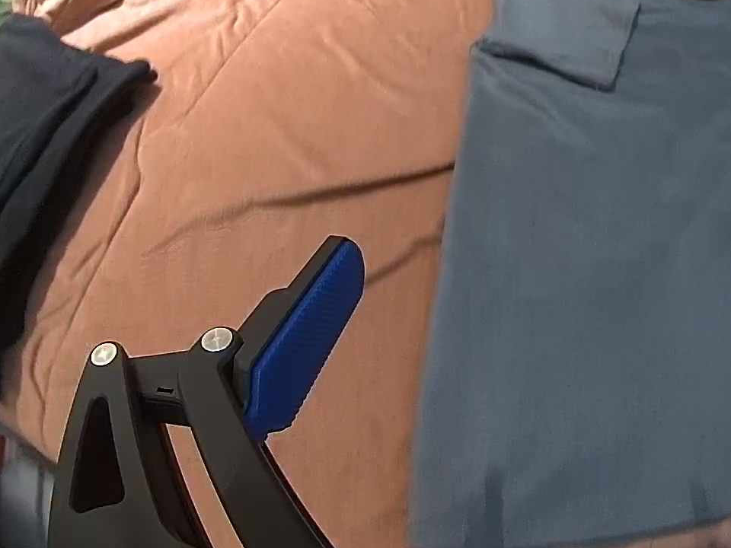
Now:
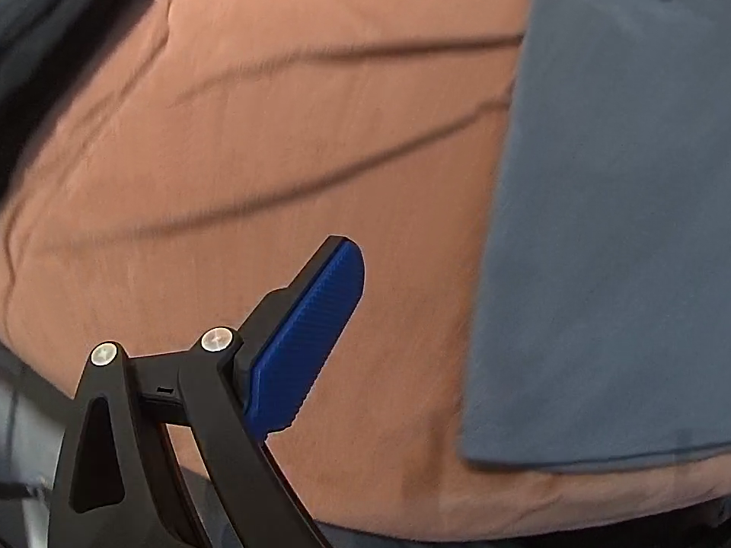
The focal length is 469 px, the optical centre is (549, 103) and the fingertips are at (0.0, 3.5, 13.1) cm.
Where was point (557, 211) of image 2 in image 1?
[485, 344]
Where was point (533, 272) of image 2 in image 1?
[463, 400]
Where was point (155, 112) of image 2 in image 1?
[137, 259]
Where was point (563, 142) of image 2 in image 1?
[491, 274]
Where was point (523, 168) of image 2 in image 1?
[452, 306]
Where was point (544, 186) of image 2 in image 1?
[472, 321]
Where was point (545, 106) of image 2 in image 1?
[474, 239]
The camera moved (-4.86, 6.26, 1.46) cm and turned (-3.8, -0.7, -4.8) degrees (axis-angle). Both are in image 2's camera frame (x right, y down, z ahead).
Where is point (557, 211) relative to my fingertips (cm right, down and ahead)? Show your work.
In image 1: (485, 344)
Lens distortion: too large to triangulate
Depth ≈ 23.6 cm
Right of the camera ≈ 0.4 cm
Down from the camera ≈ 5.6 cm
Offset = (right, down, depth) - fingertips = (0.4, 5.6, 23.6) - (0.0, 3.5, 13.1) = (0.4, 2.1, 10.5) cm
Between the fingers? no
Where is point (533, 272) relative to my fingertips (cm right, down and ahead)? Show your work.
In image 1: (463, 400)
Lens distortion: too large to triangulate
Depth ≈ 20.9 cm
Right of the camera ≈ -0.7 cm
Down from the camera ≈ 7.9 cm
Offset = (right, down, depth) - fingertips = (-0.7, 7.9, 20.9) - (0.0, 3.5, 13.1) = (-0.7, 4.4, 7.8) cm
Between the fingers? no
